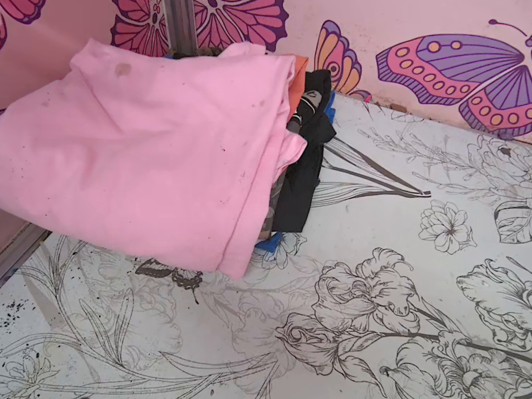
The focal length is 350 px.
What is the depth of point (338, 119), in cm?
45.1
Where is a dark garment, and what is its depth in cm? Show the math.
Position in the image: (300, 182)
Edge pixels: (293, 232), (324, 69)
Size in the image = √((324 - 293)² + (232 - 69)²) = 166 px
Physical size ≈ 17.7 cm
Depth = focal length × physical size / size in the image = 350 × 17.7 / 166 = 37.3 cm
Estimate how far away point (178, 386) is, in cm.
26.2
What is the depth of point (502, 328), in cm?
29.3
